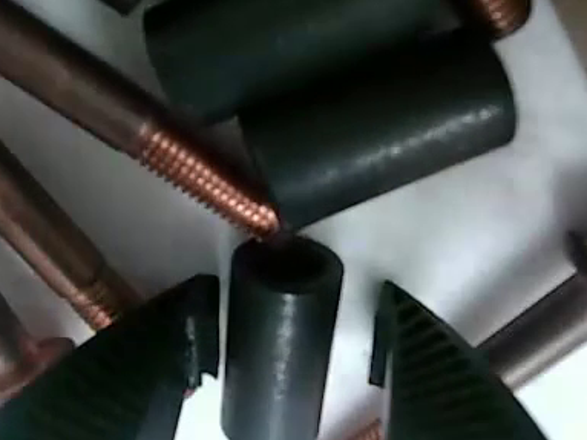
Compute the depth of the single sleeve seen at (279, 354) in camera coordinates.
Approximately 11.3 centimetres.
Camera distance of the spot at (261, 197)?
The spot at (261, 197) sits about 10.7 centimetres away.
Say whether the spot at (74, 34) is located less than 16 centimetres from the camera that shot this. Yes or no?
yes
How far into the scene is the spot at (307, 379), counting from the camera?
Depth: 11.7 centimetres.
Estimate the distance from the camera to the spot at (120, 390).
Looks like 9.9 centimetres.
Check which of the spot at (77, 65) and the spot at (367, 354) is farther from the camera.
The spot at (367, 354) is more distant.
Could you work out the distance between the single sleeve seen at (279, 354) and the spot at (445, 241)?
3.5 centimetres
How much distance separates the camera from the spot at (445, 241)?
Close to 12.1 centimetres.
